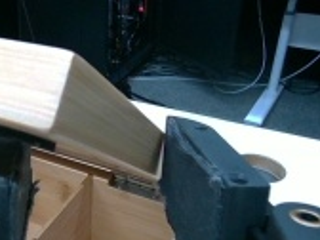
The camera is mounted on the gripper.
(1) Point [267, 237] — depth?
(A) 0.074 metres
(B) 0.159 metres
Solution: (A) 0.074 metres
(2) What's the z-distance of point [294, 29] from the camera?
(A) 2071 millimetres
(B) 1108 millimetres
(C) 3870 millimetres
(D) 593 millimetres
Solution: (A) 2071 millimetres
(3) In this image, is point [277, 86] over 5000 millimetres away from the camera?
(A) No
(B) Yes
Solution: (A) No
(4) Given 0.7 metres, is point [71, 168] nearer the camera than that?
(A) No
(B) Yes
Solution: (B) Yes
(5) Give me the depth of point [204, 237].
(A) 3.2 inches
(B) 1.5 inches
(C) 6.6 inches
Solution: (A) 3.2 inches
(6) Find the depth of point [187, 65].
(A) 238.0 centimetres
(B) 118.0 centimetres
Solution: (A) 238.0 centimetres
